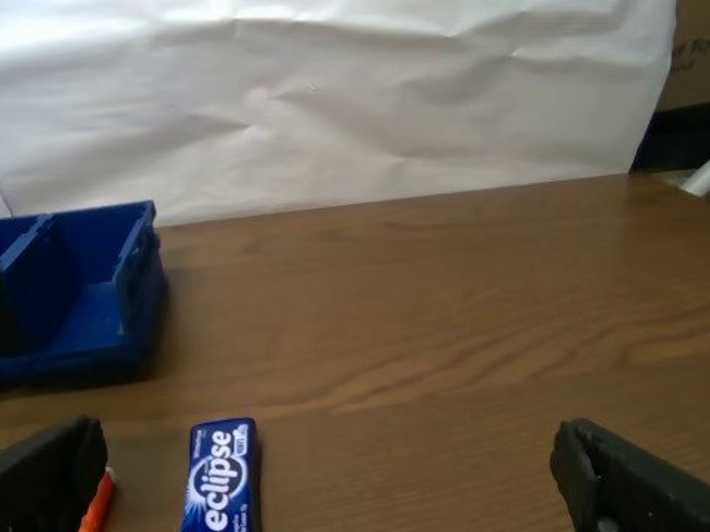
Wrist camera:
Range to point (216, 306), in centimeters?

43.9 centimeters

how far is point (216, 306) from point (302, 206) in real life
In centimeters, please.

22.0 centimeters

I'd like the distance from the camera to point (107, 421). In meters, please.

0.322 meters

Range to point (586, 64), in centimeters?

59.3 centimeters

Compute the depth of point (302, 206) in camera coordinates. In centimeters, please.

61.8 centimeters

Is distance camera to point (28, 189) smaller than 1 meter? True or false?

true

